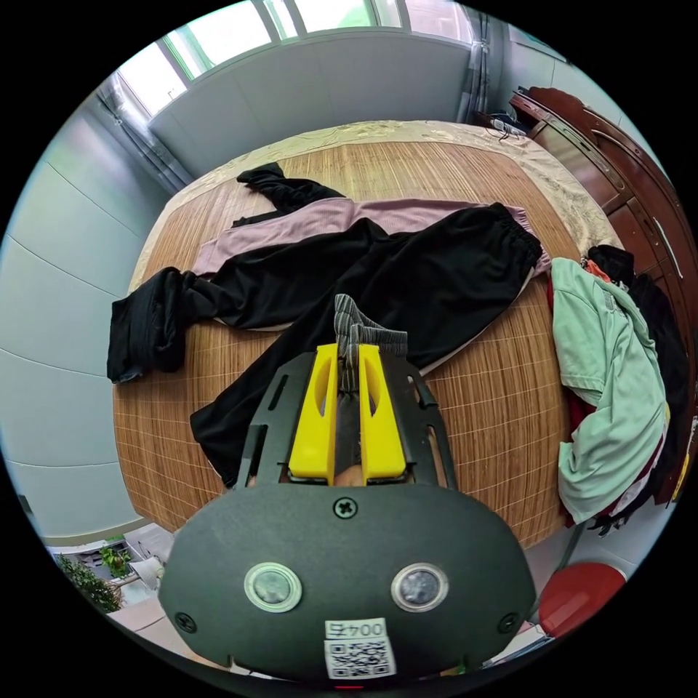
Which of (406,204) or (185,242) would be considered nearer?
(406,204)

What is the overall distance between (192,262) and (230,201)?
1.055 feet

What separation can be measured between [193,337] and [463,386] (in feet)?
2.41

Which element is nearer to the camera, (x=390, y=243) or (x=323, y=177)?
(x=390, y=243)

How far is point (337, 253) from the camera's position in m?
0.43

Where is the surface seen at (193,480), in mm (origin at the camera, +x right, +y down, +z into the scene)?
(-467, 382, 441)

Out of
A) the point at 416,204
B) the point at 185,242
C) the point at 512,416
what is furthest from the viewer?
the point at 185,242

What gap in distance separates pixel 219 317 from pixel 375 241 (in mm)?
438

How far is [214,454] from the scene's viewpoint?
422 millimetres

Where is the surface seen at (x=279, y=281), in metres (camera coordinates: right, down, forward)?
(-0.167, -0.179, 0.471)

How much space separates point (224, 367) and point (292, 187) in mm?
619

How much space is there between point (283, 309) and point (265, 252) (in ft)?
0.57

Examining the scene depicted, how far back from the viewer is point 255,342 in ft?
1.55

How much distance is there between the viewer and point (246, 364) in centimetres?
46.9

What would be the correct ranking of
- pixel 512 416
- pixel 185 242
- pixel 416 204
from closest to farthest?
pixel 512 416, pixel 416 204, pixel 185 242

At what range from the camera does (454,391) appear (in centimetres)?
39.0

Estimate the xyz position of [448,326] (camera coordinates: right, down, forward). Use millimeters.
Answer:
(217, -60, 403)

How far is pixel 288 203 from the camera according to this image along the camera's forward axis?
535mm

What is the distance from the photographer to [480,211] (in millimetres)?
379

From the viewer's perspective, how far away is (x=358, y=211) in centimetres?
48.2

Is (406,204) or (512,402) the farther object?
(406,204)

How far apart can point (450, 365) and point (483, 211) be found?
0.41 meters

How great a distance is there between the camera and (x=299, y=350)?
43.3cm
